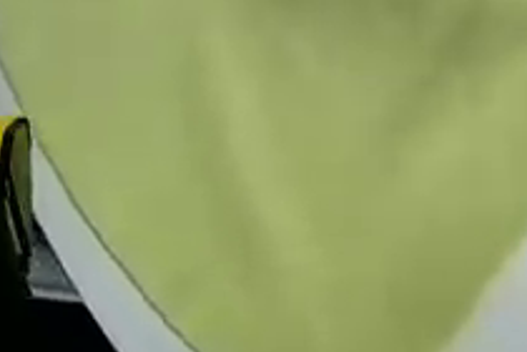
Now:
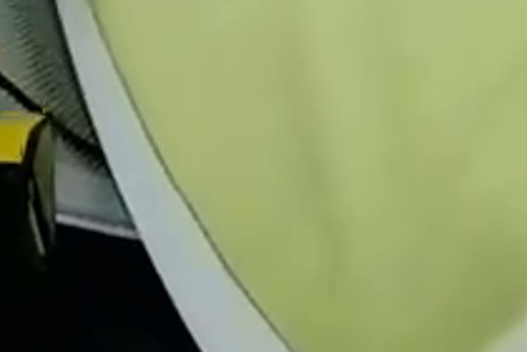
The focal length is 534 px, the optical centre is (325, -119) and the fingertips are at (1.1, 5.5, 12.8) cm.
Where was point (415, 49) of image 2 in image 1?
[316, 86]
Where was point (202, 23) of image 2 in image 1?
[111, 89]
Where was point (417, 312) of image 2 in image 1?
[352, 334]
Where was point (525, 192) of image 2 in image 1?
[441, 208]
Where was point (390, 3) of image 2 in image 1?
[287, 47]
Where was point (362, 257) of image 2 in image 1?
[291, 287]
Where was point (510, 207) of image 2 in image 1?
[428, 224]
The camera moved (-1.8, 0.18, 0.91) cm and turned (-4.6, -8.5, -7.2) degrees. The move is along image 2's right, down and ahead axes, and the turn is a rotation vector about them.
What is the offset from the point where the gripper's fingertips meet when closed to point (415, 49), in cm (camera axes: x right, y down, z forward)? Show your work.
Match in image 1: (316, 86)
Lens distortion: too large to triangulate
Depth ~ 19.1 cm
Right of the camera ~ 3.4 cm
Down from the camera ~ 6.3 cm
From the fingertips = (right, down, depth) - fingertips = (3.4, 6.3, 19.1) - (1.1, 5.5, 12.8) = (2.3, 0.8, 6.3) cm
Between the fingers? no
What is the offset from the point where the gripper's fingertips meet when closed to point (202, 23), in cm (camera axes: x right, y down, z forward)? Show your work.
Match in image 1: (111, 89)
Lens distortion: too large to triangulate
Depth ~ 21.9 cm
Right of the camera ~ -5.3 cm
Down from the camera ~ 6.1 cm
From the fingertips = (right, down, depth) - fingertips = (-5.3, 6.1, 21.9) - (1.1, 5.5, 12.8) = (-6.4, 0.6, 9.1) cm
Between the fingers? no
